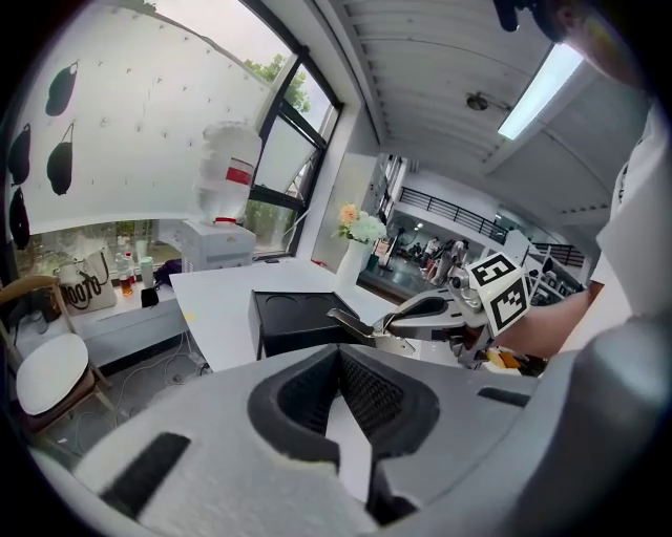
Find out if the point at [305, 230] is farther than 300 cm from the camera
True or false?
False.
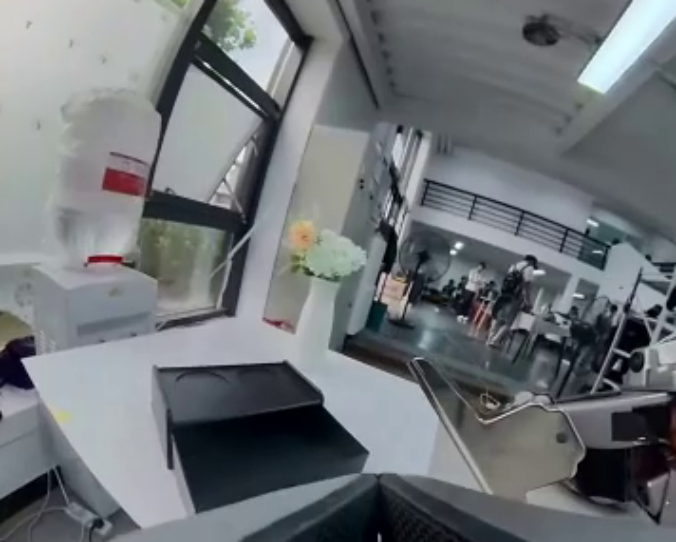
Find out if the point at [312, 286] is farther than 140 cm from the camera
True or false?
False.
